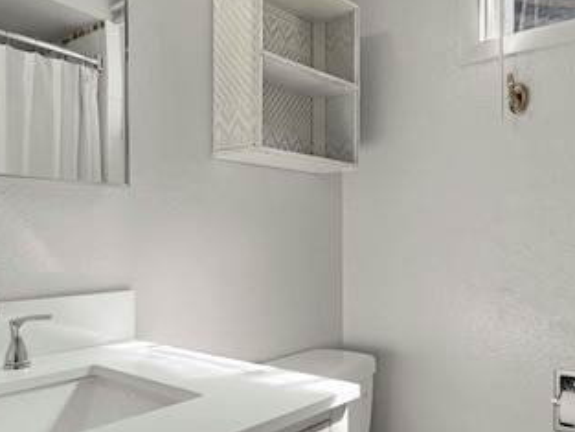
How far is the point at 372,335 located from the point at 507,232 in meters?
0.54

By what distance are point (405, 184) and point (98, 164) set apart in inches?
39.7

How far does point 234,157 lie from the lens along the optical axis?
5.06 feet

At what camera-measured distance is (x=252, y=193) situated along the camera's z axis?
1653mm

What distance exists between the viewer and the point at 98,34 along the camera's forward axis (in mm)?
1225

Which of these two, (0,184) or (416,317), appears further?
(416,317)

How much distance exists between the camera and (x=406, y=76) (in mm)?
1878

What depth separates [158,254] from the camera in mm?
1363

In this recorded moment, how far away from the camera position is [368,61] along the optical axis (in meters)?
1.97

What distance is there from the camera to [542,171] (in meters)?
1.62

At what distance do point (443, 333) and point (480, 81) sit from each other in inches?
29.3

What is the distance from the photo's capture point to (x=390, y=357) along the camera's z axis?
186 cm

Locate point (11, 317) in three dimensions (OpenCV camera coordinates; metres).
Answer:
(-0.52, 0.19, 1.03)

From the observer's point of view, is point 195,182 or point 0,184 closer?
point 0,184

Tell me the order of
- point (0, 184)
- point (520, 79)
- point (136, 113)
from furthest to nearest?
point (520, 79), point (136, 113), point (0, 184)

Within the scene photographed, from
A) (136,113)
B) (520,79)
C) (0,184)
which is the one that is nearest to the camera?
(0,184)

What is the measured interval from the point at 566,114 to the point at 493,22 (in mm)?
364

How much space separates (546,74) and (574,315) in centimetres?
65

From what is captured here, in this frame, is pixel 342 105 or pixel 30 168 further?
pixel 342 105

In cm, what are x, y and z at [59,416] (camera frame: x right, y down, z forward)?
(-40, 35, 95)

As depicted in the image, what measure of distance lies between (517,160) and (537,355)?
536mm

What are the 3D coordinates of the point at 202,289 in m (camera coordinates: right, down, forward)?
(-0.22, 0.19, 1.47)

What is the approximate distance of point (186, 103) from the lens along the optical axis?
1452 millimetres
